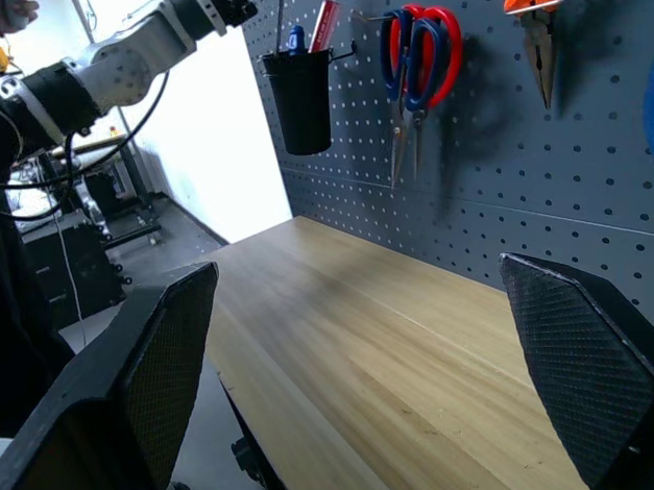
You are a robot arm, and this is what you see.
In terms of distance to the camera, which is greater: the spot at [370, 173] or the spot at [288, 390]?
the spot at [370, 173]
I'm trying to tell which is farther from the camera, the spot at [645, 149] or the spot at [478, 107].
the spot at [478, 107]
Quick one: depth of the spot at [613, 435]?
about 6.4 centimetres
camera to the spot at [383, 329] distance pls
about 43.5 centimetres
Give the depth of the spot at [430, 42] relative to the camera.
about 36.0 centimetres
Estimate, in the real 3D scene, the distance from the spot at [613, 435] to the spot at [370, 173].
about 52.2 centimetres
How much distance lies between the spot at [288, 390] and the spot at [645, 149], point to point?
about 34.4 centimetres
